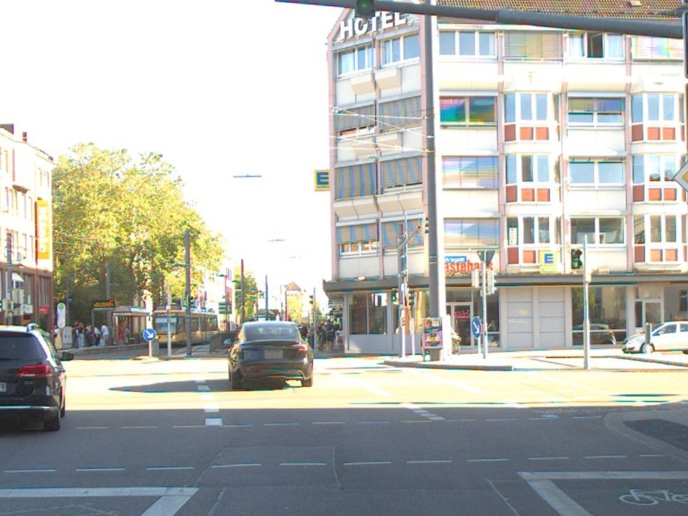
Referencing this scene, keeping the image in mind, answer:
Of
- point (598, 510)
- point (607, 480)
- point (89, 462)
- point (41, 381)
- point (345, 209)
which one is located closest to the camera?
point (598, 510)

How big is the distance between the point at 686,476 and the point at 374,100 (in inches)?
1999

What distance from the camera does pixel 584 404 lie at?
1985cm

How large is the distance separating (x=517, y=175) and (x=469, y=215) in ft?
10.6

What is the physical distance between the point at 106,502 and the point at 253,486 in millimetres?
1449

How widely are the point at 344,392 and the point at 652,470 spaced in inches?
517

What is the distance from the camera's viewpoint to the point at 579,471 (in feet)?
36.5

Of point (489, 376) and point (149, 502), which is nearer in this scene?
point (149, 502)

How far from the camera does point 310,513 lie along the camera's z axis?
874 centimetres

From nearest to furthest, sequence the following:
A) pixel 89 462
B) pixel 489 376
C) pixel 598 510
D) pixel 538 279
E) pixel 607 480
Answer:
1. pixel 598 510
2. pixel 607 480
3. pixel 89 462
4. pixel 489 376
5. pixel 538 279

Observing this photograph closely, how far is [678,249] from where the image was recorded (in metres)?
58.5

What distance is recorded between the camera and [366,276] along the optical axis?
60.7 metres

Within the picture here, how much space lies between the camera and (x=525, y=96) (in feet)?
192

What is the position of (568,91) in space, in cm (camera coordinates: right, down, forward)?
(1164, -822, 5885)

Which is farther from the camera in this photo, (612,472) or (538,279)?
(538,279)

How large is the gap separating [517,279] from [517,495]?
4796 cm

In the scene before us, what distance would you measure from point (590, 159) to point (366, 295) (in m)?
13.7

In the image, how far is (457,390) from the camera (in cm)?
2361

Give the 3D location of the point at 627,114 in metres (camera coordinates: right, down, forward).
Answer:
(14.83, -7.18, 59.18)

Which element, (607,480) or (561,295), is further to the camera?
(561,295)

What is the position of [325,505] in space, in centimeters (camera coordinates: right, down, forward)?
(-15, 190, 914)

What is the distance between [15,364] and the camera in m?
15.2

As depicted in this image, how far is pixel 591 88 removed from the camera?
193ft
